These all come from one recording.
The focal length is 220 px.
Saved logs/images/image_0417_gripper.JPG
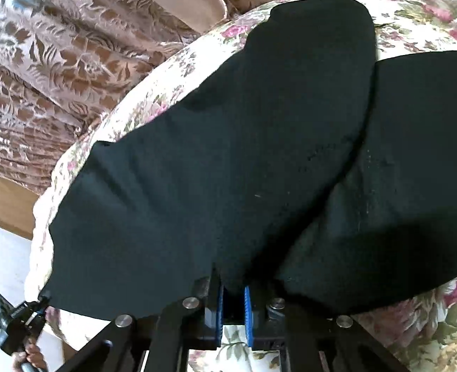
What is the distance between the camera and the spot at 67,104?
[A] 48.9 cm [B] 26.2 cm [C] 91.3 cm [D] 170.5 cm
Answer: [A] 48.9 cm
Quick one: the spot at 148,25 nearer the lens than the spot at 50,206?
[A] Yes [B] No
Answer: [A] Yes
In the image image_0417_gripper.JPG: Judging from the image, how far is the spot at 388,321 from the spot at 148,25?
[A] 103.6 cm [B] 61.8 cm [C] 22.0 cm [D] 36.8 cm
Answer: [B] 61.8 cm
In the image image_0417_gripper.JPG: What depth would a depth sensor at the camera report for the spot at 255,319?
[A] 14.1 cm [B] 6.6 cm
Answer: [B] 6.6 cm
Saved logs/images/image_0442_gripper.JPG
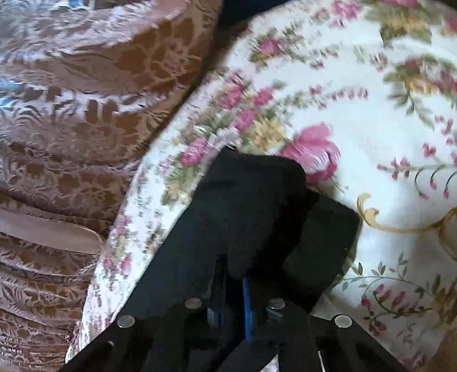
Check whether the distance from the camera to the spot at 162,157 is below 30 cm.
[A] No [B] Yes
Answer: [A] No
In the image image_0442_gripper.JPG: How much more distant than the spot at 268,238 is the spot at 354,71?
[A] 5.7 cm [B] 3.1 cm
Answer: [B] 3.1 cm
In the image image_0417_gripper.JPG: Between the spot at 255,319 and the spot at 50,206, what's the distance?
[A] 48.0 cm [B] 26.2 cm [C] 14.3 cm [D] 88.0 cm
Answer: [D] 88.0 cm
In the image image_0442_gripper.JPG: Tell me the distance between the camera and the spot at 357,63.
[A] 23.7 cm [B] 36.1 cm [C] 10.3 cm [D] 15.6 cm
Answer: [D] 15.6 cm
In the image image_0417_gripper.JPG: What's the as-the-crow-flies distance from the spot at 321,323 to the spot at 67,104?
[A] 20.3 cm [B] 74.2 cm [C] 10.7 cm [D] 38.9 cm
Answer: [B] 74.2 cm
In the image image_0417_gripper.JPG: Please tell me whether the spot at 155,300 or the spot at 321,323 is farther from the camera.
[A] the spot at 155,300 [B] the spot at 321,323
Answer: [A] the spot at 155,300
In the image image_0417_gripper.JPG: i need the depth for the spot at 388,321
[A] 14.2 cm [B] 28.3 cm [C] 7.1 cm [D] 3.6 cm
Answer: [C] 7.1 cm
